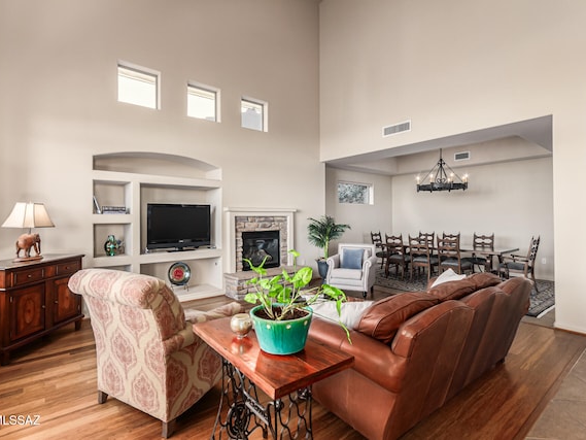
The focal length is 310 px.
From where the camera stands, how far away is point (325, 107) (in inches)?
282

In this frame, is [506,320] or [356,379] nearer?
[356,379]

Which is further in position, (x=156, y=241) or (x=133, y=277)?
(x=156, y=241)

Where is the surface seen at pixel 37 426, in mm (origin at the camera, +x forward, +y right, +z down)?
(2069, -1737, 1400)

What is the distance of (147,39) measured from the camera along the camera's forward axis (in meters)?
4.90

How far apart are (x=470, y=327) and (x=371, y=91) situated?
17.3ft

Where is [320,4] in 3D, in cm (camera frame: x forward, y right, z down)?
(737, 64, -503)

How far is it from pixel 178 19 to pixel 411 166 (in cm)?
685

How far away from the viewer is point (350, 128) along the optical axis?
6.62m

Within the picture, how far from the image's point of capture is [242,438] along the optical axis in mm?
1720

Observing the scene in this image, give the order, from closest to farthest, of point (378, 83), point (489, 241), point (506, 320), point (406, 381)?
1. point (406, 381)
2. point (506, 320)
3. point (378, 83)
4. point (489, 241)

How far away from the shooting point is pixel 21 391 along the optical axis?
8.13ft

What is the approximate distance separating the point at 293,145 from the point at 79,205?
4.12 m

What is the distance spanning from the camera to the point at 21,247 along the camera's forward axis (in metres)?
3.25

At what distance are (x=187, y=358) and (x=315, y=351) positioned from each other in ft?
3.37

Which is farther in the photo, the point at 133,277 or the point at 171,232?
the point at 171,232

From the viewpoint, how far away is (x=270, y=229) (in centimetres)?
635

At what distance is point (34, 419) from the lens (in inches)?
83.9

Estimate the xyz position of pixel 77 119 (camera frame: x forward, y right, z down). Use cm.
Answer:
(427, -301, -141)

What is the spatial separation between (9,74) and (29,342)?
3247 mm

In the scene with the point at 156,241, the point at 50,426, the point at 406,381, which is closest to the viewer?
the point at 406,381

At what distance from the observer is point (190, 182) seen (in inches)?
210

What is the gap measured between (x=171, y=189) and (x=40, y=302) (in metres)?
2.73
